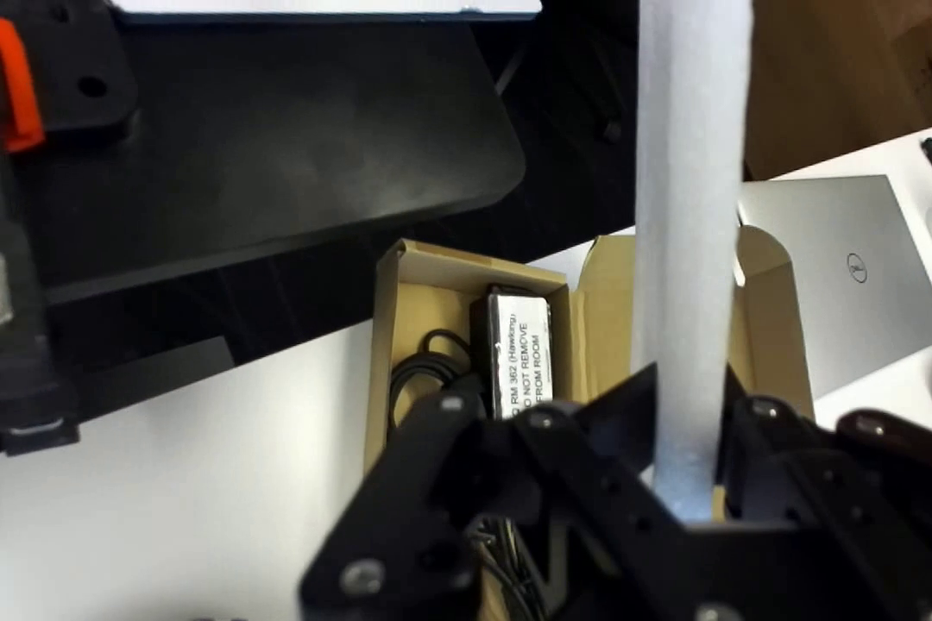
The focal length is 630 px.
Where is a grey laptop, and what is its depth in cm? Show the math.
Pixel: (868, 307)
Opposite edges: (806, 180), (883, 366)
Apparent span = √((883 - 806)² + (366 - 180)²) = 201 px
Actual span ≈ 23.8 cm
Depth = focal length · actual span / apparent span = 630 · 23.8 / 201 = 74.6 cm
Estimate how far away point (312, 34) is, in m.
0.268
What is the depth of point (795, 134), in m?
1.927
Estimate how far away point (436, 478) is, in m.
0.104
